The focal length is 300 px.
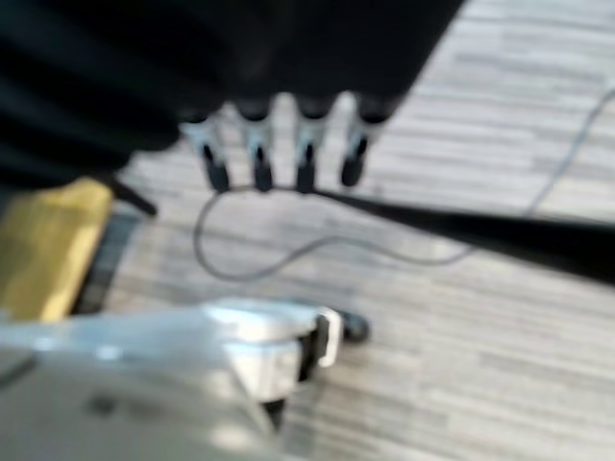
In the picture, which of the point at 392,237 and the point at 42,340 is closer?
the point at 42,340

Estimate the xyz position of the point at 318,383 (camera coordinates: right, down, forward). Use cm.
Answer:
(4.8, 26.3, 57.7)

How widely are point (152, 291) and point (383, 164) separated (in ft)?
1.95

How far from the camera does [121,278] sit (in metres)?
0.70

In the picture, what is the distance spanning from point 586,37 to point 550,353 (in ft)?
2.45

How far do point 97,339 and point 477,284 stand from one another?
2.016 ft

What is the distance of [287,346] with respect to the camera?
0.37m

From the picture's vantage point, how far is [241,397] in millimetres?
217

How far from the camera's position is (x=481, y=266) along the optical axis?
589 millimetres

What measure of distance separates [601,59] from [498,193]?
1.425 feet

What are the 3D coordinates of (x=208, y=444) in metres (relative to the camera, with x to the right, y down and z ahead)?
(-0.044, 0.102, 0.156)

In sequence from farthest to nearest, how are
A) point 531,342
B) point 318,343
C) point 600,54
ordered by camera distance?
point 600,54 > point 531,342 > point 318,343

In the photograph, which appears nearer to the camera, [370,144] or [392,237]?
[370,144]

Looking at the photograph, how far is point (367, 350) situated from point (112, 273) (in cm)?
59.2

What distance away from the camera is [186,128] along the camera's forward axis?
11.0 centimetres

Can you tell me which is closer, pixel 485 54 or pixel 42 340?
pixel 42 340

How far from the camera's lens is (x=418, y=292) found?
1.948ft

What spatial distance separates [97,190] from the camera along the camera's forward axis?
61.2 cm

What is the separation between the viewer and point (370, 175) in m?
0.69

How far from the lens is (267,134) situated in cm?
12.3

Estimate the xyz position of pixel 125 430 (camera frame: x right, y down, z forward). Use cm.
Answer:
(-7.3, 8.1, 13.3)

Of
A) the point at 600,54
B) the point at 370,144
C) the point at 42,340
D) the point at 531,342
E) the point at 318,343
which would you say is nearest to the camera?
the point at 370,144

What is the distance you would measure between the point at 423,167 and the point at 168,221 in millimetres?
598
